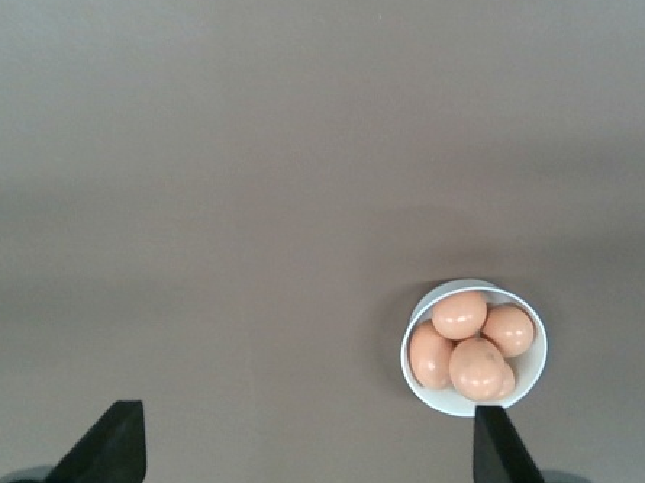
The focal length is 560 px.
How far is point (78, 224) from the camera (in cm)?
46.8
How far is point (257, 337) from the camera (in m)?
0.50
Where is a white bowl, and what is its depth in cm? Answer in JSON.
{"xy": [445, 399], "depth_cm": 46.5}
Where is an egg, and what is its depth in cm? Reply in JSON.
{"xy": [458, 315], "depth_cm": 43.8}
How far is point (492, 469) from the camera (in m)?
0.13
